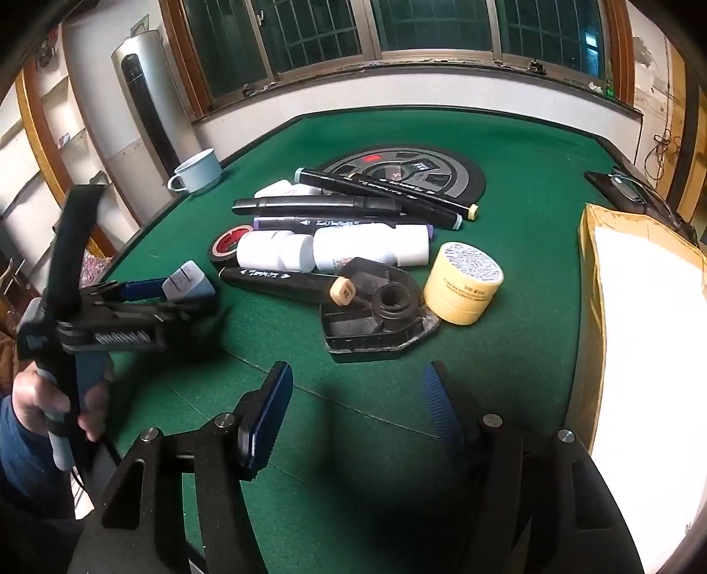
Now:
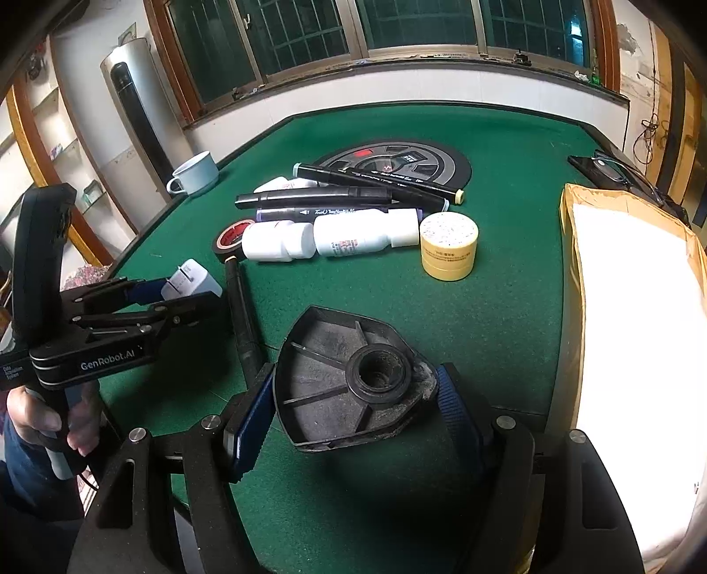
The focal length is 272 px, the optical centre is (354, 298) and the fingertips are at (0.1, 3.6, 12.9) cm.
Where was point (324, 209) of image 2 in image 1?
[326, 220]
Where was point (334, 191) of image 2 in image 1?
[338, 201]
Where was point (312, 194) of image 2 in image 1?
[314, 202]
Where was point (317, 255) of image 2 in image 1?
[316, 271]
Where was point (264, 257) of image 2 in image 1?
[259, 268]
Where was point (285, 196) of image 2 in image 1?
[285, 203]
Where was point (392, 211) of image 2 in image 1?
[400, 227]
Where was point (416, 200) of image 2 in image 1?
[426, 214]
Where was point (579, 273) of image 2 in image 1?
[601, 309]
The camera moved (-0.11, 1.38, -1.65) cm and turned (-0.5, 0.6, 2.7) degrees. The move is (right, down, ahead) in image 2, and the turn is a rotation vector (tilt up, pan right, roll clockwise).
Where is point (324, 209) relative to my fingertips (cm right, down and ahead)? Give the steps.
In image 1: (326, 220)
Lens distortion: too large to triangulate
Depth ≈ 21.6 cm
Right of the camera ≈ -2.5 cm
Down from the camera ≈ -7.4 cm
From the fingertips = (right, down, depth) − fingertips = (-2.5, -7.4, 21.6) − (0.1, 3.6, 12.9) = (-2.6, -11.0, 8.7) cm
Would the fingertips close on that exact spot? no
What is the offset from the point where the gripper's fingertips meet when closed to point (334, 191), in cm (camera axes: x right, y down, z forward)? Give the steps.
In image 1: (338, 201)
Lens distortion: small
With the camera's turn undone = (338, 201) rotated by (0.5, -0.6, -2.7) degrees = (330, 199)
Parallax in y = 199 − 191 = 8 px, too small to triangulate
Depth ≈ 21.3 cm
Right of the camera ≈ -1.7 cm
Down from the camera ≈ -8.9 cm
From the fingertips = (right, down, depth) − fingertips = (-1.7, -8.9, 21.3) − (0.1, 3.6, 12.9) = (-1.8, -12.5, 8.4) cm
Would the fingertips close on that exact spot? no
